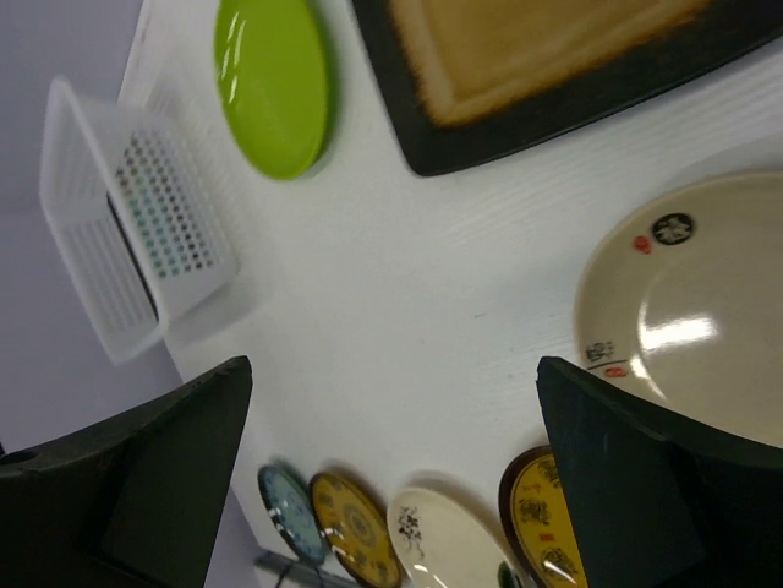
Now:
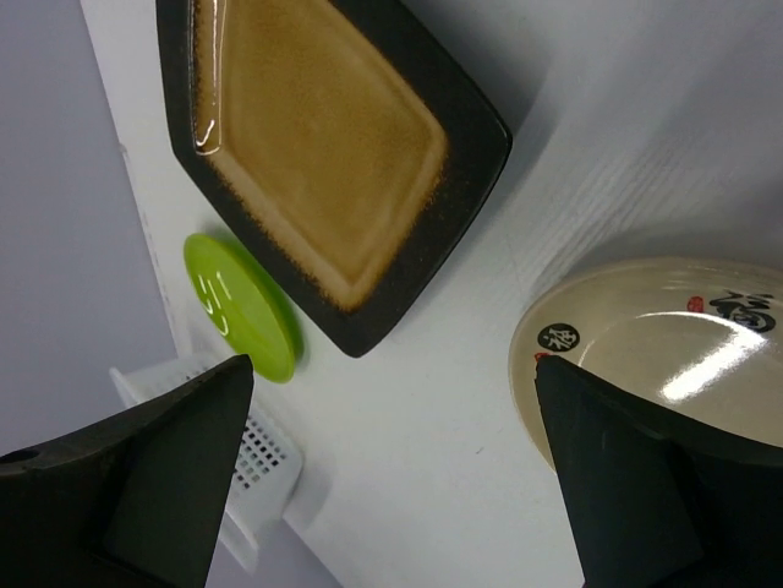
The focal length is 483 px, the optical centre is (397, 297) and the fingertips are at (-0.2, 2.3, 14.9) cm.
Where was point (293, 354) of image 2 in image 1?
[318, 149]
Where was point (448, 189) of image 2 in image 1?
[698, 32]
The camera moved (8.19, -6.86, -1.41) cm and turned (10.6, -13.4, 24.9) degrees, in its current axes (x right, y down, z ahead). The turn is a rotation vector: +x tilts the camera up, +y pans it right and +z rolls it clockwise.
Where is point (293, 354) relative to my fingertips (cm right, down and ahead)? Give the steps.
In image 1: (318, 149)
Lens distortion: small
With the camera's turn undone = (318, 149) rotated by (-10.6, 13.4, -24.9) degrees = (396, 263)
Shift in x = 396 - 293 = 103 px
Pixels from centre = 396 - 397 = -1 px
Depth = (focal length · move right - pixels from centre · move ahead) / shift = (483 · 8.19 - (-1) · (-1.41)) / 103 = (3955.77 - 1.41) / 103 = 3954.36 / 103 = 38.4 cm
Right of the camera = (x - centre x) · depth / focal length = (293 - 397) · 38.4 / 483 = -8.3 cm
Down from the camera = (y - centre y) · depth / focal length = (354 - 297) · 38.4 / 483 = 4.5 cm
From the fingertips = (right, down, depth) - fingertips = (-8.3, 4.5, 38.4) - (-0.2, 2.3, 14.9) = (-8.1, 2.2, 23.5) cm
Between the fingers? no
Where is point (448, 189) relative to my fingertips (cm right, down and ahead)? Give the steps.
In image 1: (698, 32)
Lens distortion: small
With the camera's turn undone = (698, 32) rotated by (-10.6, 13.4, -24.9) degrees = (695, -20)
Shift in x = 695 - 448 = 247 px
Pixels from centre = 695 - 397 = 298 px
Depth = (focal length · move right - pixels from centre · move ahead) / shift = (483 · 8.19 - 298 · (-1.41)) / 247 = (3955.77 - (-420.18)) / 247 = 4375.95 / 247 = 17.7 cm
Right of the camera = (x - centre x) · depth / focal length = (448 - 397) · 17.7 / 483 = 1.9 cm
Down from the camera = (y - centre y) · depth / focal length = (189 - 297) · 17.7 / 483 = -4.0 cm
From the fingertips = (right, down, depth) - fingertips = (1.9, -4.0, 17.7) - (-0.2, 2.3, 14.9) = (2.1, -6.3, 2.8) cm
Between the fingers? no
